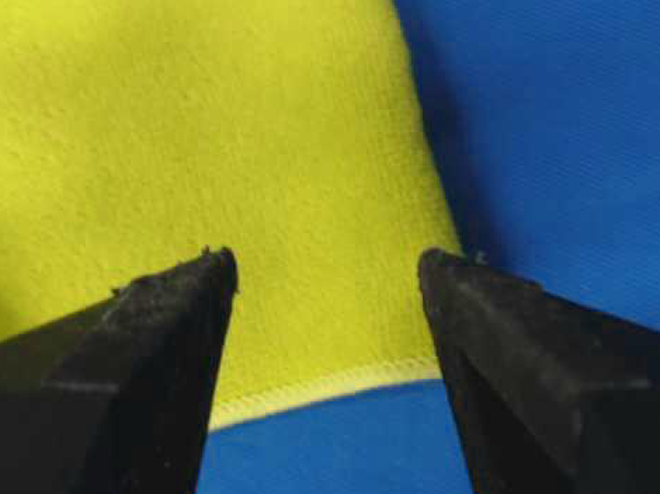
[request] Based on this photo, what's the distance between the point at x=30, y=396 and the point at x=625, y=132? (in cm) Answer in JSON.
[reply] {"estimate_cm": 20.3}
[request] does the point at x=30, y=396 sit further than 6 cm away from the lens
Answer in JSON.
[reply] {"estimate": true}
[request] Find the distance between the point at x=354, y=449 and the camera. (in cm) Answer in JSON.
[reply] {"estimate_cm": 24.2}
